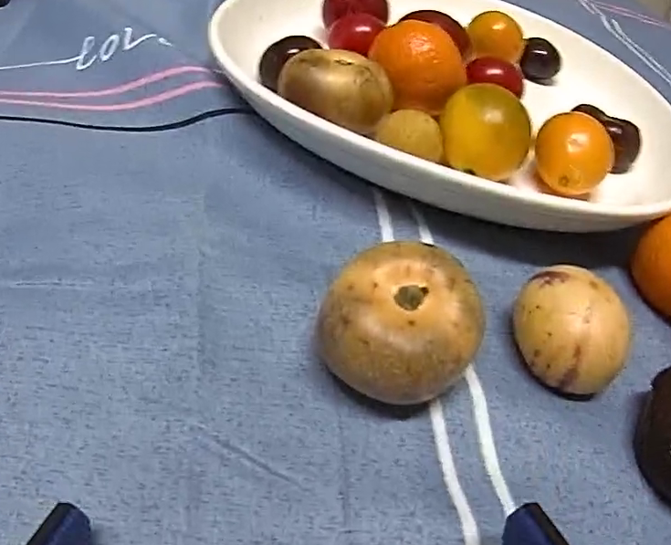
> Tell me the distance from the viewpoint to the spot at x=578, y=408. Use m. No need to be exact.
0.16 m.
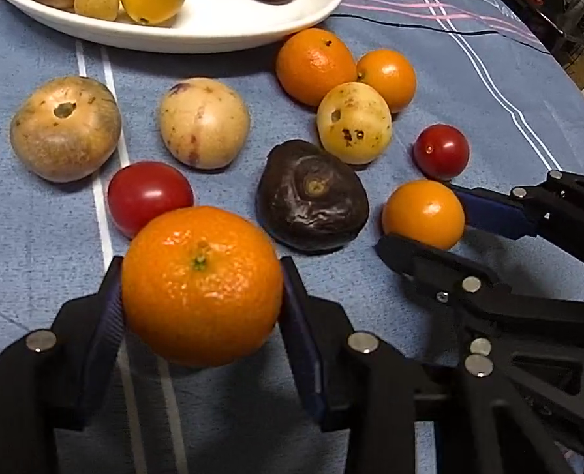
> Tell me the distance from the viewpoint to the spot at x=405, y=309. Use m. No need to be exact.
0.17 m.
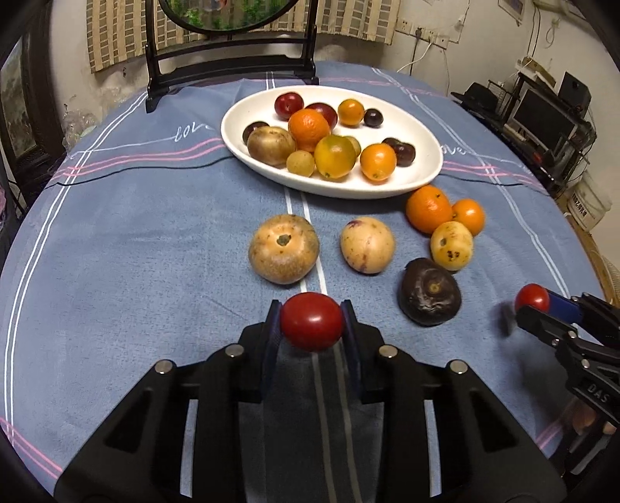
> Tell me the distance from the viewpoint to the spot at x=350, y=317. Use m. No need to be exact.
0.10 m.
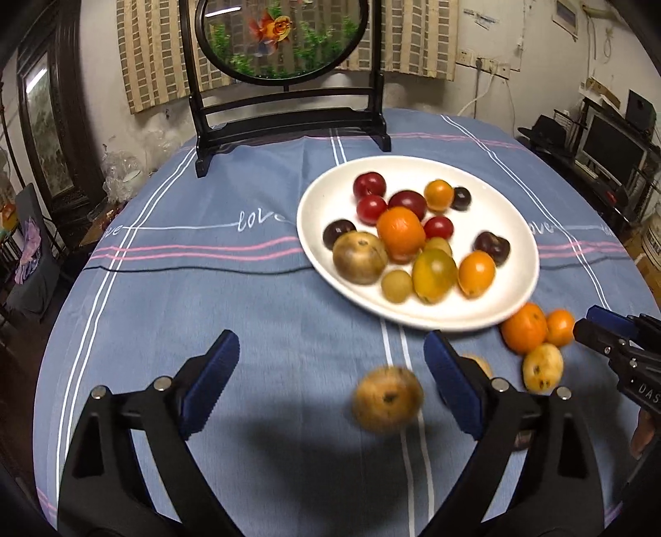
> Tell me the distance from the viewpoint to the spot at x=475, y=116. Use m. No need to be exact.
0.96 m.
